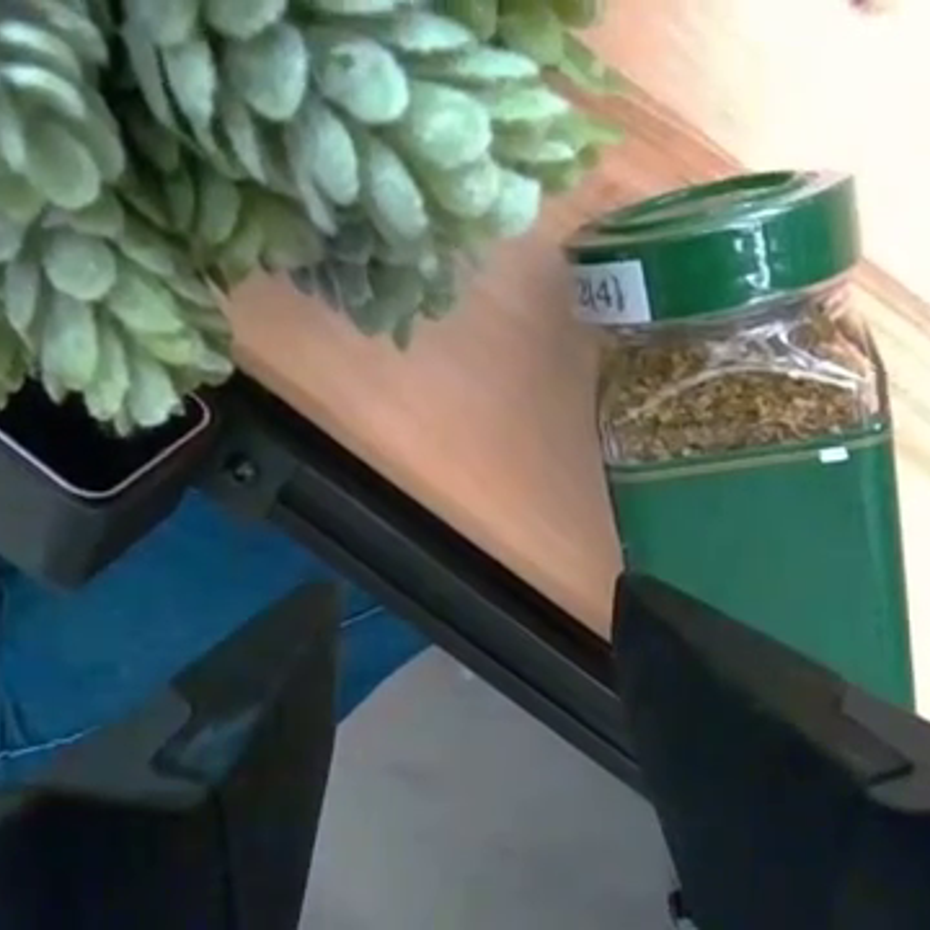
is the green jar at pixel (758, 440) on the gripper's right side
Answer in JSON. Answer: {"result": true}
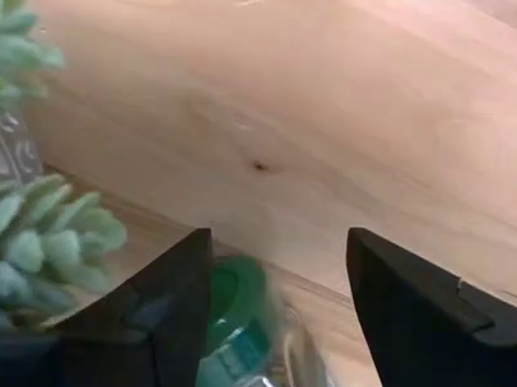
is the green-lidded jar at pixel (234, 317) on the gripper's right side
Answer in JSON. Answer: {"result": false}
